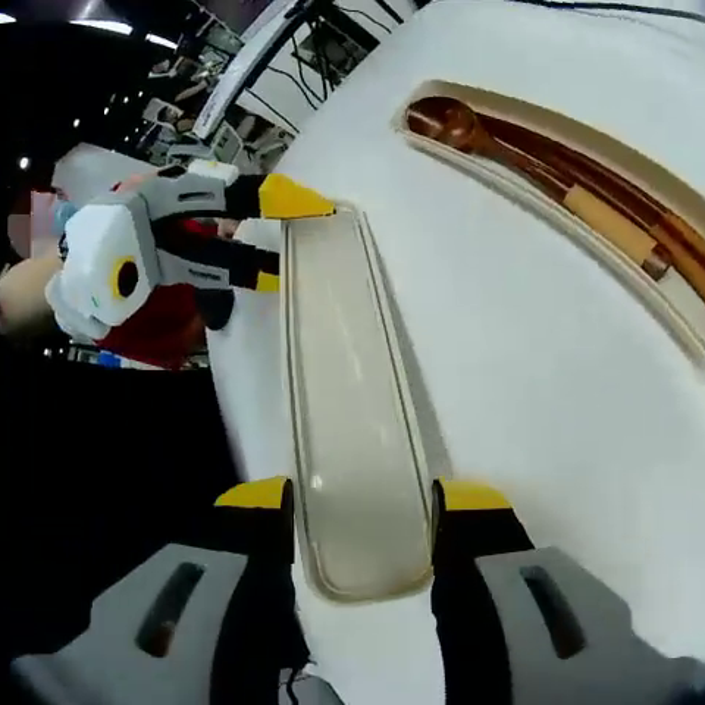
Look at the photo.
narrower than 40 millimeters, the pale translucent case lid? Return a boolean.
False
Estimate the distance from the camera to the pale translucent case lid. Roughly is fine.
120 millimeters.
